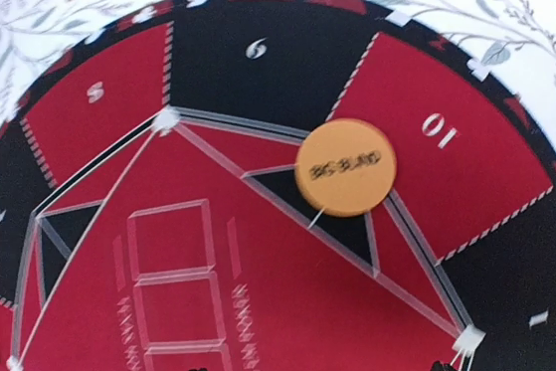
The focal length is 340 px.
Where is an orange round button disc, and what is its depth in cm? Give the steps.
Position in the image: (346, 160)
Edge pixels: (295, 167), (395, 167)
Apparent size = 395 - 295 = 100 px
Real size ~ 4.9 cm
Depth = focal length * real size / apparent size = 340 * 4.9 / 100 = 16.7 cm
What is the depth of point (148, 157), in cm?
17.2
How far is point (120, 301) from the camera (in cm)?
16.0
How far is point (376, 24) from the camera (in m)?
0.183
